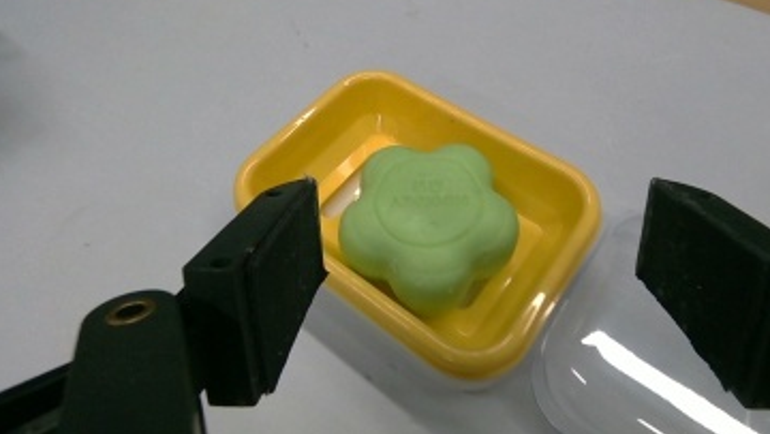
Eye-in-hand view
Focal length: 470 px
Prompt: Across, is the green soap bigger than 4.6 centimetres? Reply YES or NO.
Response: YES

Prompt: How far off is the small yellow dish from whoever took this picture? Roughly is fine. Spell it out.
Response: nineteen centimetres

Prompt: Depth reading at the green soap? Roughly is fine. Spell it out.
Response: seventeen centimetres

